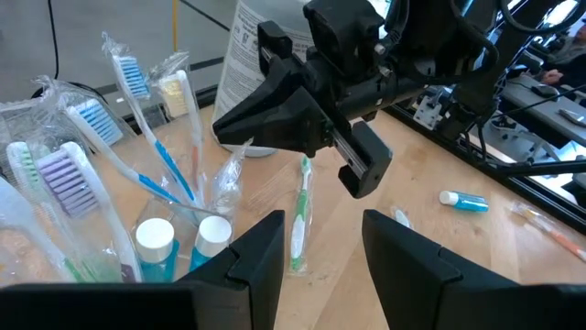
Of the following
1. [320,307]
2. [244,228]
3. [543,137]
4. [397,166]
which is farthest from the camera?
[543,137]

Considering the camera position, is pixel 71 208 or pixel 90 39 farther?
pixel 90 39

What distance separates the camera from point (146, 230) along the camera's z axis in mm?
190

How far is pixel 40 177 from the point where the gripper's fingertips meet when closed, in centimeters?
10.7

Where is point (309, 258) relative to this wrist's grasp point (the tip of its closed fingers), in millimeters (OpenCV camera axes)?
(6, 83, 223)

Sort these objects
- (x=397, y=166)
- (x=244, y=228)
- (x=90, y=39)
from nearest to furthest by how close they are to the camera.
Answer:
1. (x=244, y=228)
2. (x=397, y=166)
3. (x=90, y=39)

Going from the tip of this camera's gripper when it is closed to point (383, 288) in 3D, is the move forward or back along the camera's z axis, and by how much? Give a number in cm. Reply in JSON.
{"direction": "back", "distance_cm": 2.2}

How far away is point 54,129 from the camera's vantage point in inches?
5.50

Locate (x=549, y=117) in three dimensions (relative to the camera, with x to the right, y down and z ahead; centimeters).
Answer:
(81.7, -16.1, 94.2)

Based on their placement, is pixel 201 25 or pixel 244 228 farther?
pixel 201 25

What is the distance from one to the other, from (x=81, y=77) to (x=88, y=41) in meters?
0.427

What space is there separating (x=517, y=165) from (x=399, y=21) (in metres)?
0.565

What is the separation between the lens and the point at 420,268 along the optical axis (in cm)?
6.6

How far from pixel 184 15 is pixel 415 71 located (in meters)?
3.111

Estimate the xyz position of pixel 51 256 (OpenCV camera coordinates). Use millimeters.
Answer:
(-108, 39, 130)

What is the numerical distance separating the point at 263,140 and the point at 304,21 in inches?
5.71

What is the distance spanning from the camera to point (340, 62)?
20.9 centimetres

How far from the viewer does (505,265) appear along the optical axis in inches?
17.50

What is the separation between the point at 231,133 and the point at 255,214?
0.496 ft

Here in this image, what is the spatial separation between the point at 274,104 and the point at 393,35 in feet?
0.356

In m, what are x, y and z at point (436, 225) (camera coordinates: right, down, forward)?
(0.218, 0.088, 0.456)

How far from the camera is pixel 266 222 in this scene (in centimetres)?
9.3

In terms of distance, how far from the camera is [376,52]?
7.98 inches

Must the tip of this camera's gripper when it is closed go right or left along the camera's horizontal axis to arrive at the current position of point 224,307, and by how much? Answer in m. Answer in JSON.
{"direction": "left", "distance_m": 0.021}

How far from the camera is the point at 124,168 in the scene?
0.185 meters

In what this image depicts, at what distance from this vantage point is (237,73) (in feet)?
1.114

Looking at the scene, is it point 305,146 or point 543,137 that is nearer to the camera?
point 305,146
